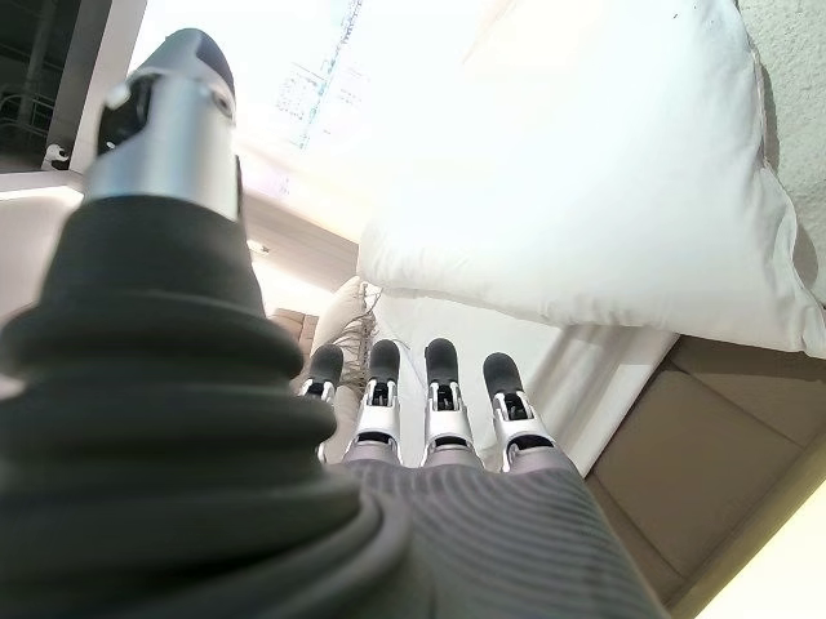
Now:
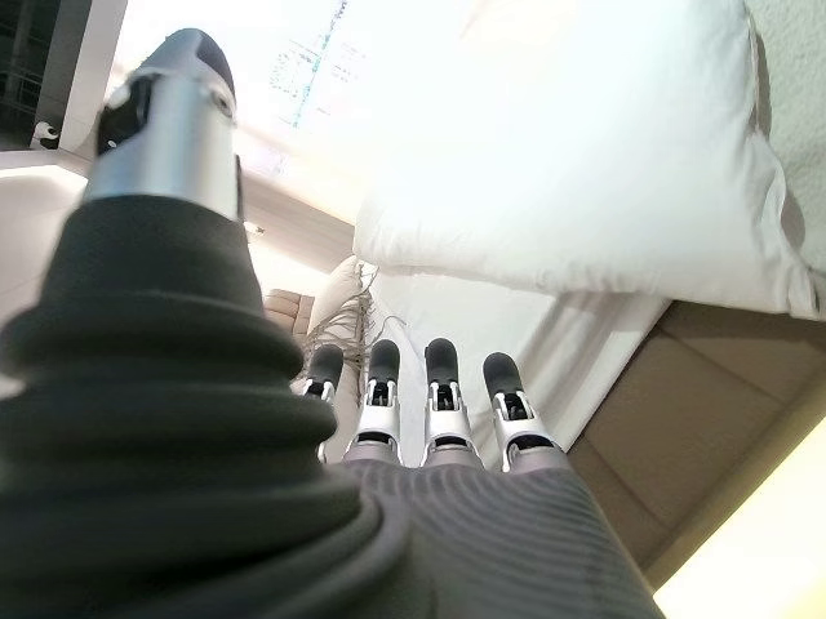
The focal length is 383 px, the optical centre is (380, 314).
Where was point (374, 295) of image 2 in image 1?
[378, 317]
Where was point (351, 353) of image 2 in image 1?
[354, 377]
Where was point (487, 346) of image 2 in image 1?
hidden
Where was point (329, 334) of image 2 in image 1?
hidden
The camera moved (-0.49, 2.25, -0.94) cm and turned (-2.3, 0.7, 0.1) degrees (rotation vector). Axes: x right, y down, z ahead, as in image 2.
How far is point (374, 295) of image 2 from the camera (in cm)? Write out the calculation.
In image 1: (378, 317)
Lens distortion: small
Corrected for the turn = (378, 317) rotated by (2.3, -0.7, -0.1) degrees = (373, 302)
Disparity in y = 302 - 295 = 7 px, too small to triangulate
Depth: about 149.3 cm
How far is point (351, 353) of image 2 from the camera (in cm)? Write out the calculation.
In image 1: (354, 377)
Lens distortion: small
Corrected for the turn = (354, 377) rotated by (2.3, -0.7, -0.1) degrees = (350, 361)
Disparity in y = 361 - 353 = 8 px, too small to triangulate
Depth: about 127.4 cm
